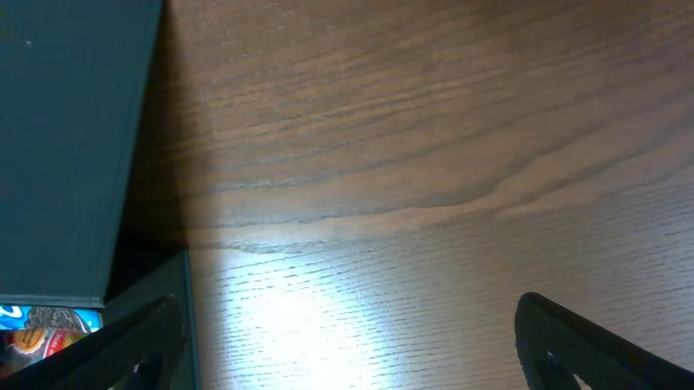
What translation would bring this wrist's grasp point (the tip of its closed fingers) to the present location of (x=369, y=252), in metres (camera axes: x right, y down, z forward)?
(0.017, 0.005, 0.140)

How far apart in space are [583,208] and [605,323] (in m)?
0.084

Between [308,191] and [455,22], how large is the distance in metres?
0.134

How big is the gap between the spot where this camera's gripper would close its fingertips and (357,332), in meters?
0.166

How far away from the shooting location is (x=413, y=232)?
0.755ft

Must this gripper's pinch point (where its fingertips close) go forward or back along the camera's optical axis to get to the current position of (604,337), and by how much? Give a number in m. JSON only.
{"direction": "back", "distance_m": 0.028}

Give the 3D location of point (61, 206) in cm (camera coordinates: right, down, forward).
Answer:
(-14.1, 0.7, 17.4)

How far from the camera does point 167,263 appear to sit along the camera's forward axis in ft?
0.725

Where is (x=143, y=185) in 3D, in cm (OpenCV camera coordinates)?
(-13.4, -0.5, 23.5)

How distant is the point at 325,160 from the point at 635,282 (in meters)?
0.217

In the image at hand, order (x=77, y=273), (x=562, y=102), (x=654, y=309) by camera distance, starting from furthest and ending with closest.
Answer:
(x=654, y=309) > (x=562, y=102) > (x=77, y=273)

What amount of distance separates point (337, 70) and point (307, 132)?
42 millimetres

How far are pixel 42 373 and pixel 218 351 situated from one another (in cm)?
22.4

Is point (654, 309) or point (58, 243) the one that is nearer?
point (58, 243)

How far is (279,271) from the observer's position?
0.242m

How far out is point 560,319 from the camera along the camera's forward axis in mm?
76

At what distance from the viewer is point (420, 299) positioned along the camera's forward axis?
24.0 cm

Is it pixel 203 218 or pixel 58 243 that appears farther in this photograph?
pixel 203 218

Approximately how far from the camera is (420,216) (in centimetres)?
22.8

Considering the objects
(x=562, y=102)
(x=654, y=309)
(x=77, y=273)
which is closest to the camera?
(x=77, y=273)

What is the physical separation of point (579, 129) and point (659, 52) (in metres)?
0.058

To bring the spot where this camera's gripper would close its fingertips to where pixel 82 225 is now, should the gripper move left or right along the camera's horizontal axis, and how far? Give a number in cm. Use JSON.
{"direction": "left", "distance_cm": 12.9}

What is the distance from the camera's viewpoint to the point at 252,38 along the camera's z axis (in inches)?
8.31

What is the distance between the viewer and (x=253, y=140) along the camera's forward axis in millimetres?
224

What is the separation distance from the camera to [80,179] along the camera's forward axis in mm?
177

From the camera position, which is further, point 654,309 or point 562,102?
point 654,309

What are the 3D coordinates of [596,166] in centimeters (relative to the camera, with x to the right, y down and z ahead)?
(15.5, -1.7, 21.4)
